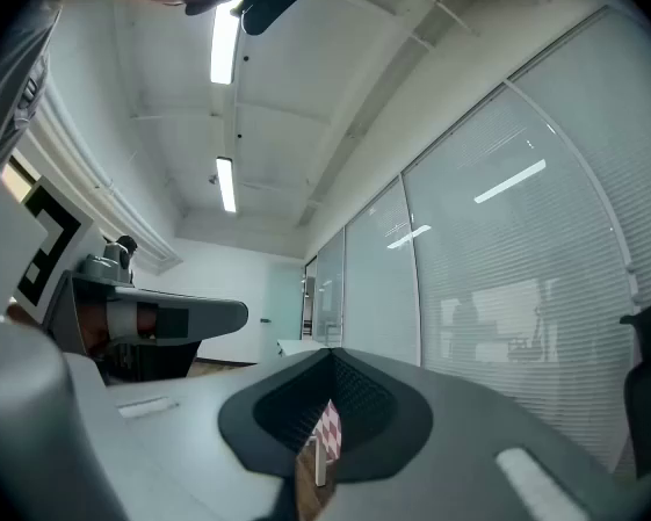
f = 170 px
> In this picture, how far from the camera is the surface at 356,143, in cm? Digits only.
213.9
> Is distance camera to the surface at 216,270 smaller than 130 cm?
no
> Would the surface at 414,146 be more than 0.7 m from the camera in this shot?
yes
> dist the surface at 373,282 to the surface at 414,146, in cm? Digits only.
117.5
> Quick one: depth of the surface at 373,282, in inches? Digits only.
57.6
